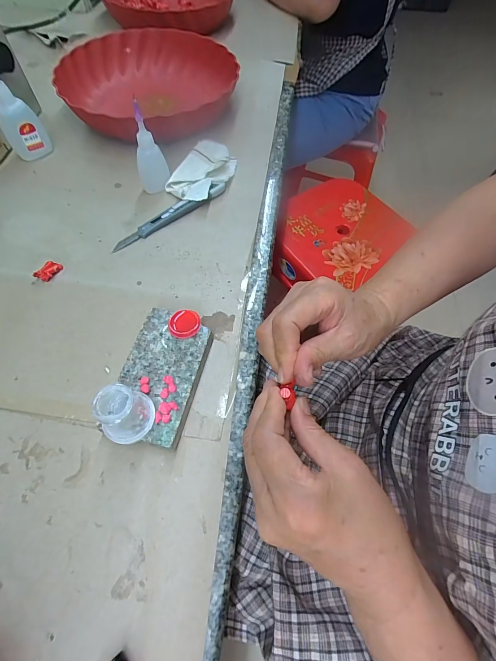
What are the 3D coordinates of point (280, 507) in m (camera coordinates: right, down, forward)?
(0.017, 0.091, 0.164)

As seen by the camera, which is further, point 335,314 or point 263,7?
point 263,7

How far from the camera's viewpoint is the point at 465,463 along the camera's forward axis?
194 mm

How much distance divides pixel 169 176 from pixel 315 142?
681 millimetres

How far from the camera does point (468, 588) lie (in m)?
0.164

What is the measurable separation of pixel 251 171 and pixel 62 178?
0.239 m

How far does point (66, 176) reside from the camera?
404 millimetres

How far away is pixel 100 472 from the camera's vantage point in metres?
0.240

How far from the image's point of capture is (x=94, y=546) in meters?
0.219

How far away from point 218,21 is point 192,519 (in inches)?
30.74

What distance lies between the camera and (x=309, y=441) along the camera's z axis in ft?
0.660

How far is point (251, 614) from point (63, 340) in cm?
29.2

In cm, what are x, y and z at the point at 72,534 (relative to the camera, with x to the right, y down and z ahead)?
(-12.2, 14.2, 22.2)

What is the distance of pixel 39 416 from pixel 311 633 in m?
0.268

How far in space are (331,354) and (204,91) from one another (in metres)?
0.495

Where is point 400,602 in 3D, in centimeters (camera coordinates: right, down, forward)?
(8.0, 14.2, 16.7)

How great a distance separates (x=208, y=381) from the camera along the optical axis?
0.906 feet

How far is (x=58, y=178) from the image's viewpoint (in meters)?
0.400

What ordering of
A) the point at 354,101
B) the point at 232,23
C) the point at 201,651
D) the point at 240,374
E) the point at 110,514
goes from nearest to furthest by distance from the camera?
the point at 201,651 → the point at 110,514 → the point at 240,374 → the point at 232,23 → the point at 354,101

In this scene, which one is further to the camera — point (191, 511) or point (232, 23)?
point (232, 23)

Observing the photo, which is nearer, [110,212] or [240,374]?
[240,374]

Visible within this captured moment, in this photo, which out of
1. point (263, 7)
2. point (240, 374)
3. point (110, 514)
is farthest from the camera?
point (263, 7)

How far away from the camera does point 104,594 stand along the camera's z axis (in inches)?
8.09
